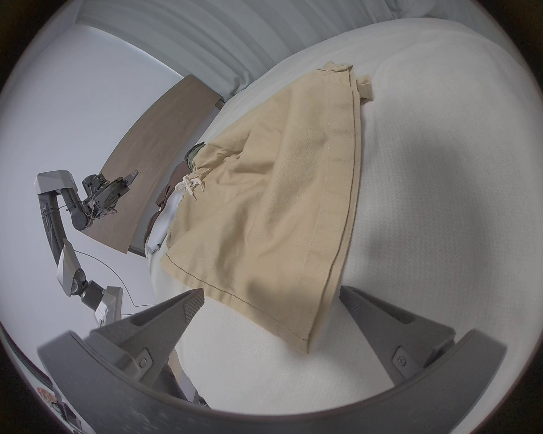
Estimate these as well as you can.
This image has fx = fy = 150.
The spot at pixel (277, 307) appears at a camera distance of 9.6 cm.
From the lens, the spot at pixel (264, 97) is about 38.7 cm away.
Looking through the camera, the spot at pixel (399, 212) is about 7.1 cm away.
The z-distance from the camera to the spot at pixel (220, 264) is 13.7 cm.
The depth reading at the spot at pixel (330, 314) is 7.6 cm.
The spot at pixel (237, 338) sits 10.7 cm from the camera.
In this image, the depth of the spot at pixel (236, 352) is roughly 10.1 cm.
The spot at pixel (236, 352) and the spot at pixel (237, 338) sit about 1.5 cm from each other.
